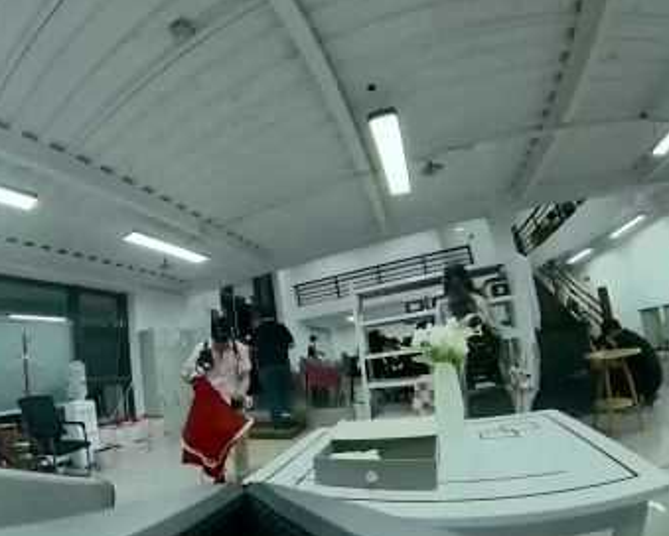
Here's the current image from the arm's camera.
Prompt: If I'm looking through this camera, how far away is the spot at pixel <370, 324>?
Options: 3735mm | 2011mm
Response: 3735mm

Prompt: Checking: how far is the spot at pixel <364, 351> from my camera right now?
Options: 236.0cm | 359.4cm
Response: 359.4cm

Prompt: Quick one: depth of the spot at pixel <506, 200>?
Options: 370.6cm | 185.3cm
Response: 370.6cm

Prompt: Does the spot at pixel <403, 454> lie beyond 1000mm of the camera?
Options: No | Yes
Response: No

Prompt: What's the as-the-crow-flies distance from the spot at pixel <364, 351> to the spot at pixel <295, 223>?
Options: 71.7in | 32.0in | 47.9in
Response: 71.7in

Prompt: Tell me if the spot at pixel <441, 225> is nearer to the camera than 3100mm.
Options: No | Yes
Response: No

